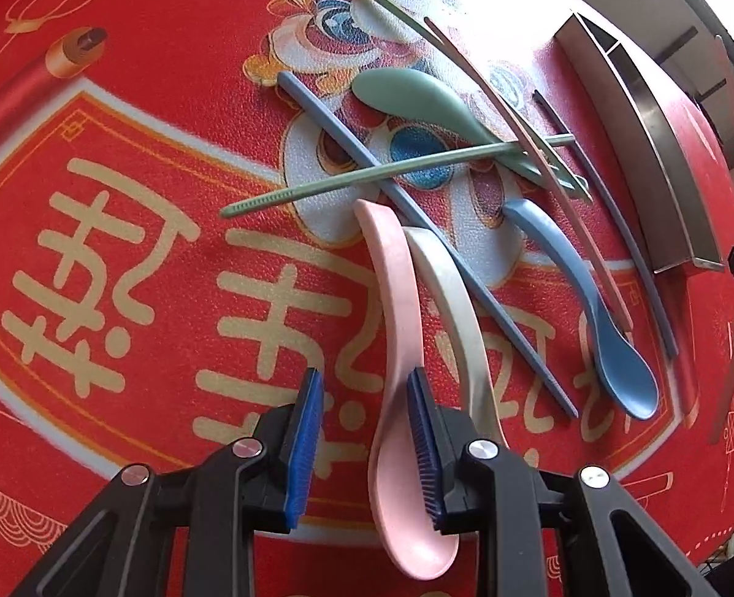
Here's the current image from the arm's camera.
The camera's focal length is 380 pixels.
(1) In terms of depth, which comes first from the camera: the spot at (x=244, y=181) or the spot at (x=596, y=49)?
Solution: The nearer one is the spot at (x=244, y=181).
(2) What depth would a depth sensor at the camera report for the spot at (x=598, y=371)?
Solution: About 16.9cm from the camera.
(3) the camera and the spot at (x=501, y=214) less than 37cm apart? (yes/no)
Solution: Yes
(4) Say whether the spot at (x=384, y=442) is located less than 4.9cm from the camera that shot this. (yes/no)
Solution: No
(5) As seen in the photo, which lies farther from the camera: the spot at (x=579, y=126) or the spot at (x=376, y=380)?
Solution: It's the spot at (x=579, y=126).
